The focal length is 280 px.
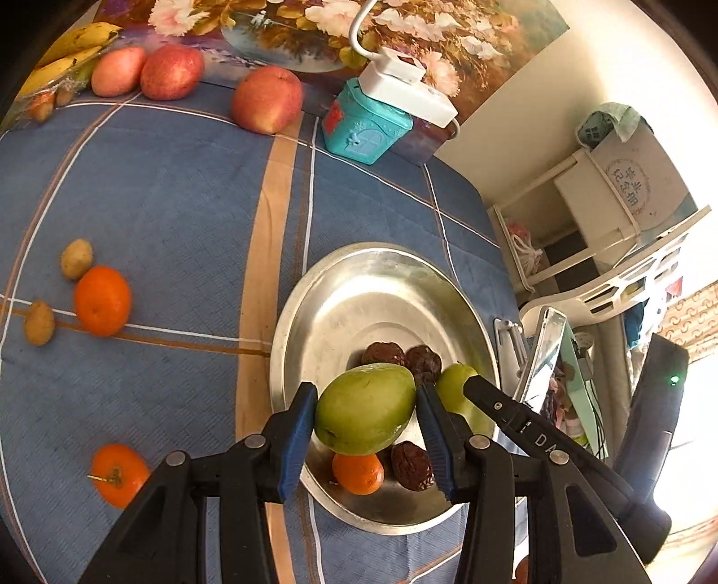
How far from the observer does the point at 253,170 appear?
200 millimetres

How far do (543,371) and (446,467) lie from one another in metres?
0.314

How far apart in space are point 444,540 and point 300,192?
0.351 metres

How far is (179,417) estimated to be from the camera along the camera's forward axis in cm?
12.5

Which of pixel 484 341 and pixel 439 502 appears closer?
pixel 439 502

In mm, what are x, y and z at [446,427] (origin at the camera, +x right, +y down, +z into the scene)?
(27, 36, 81)

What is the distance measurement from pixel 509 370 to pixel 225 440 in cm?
33.6

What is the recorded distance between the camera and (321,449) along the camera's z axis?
6.49 inches

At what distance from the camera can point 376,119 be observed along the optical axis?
23.5 cm

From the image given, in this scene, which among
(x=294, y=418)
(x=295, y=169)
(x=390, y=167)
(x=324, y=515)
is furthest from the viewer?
(x=390, y=167)

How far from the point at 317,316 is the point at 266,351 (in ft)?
0.144

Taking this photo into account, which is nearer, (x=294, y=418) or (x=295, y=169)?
(x=294, y=418)

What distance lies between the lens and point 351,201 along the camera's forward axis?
0.834 ft

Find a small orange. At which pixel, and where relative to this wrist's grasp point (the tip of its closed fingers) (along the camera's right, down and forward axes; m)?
[358, 473], offset (-0.003, 0.060, 0.017)

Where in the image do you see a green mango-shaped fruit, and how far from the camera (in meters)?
(365, 408), 0.098 meters

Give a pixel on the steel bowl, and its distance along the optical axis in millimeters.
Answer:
(314, 297), 181 millimeters

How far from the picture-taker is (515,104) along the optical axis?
320mm

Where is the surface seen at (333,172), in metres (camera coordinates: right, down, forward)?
(-0.031, -0.149, 0.258)

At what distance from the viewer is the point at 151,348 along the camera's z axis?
12.7 cm

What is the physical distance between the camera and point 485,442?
72mm

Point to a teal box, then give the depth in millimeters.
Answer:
(366, 121), 237 millimeters
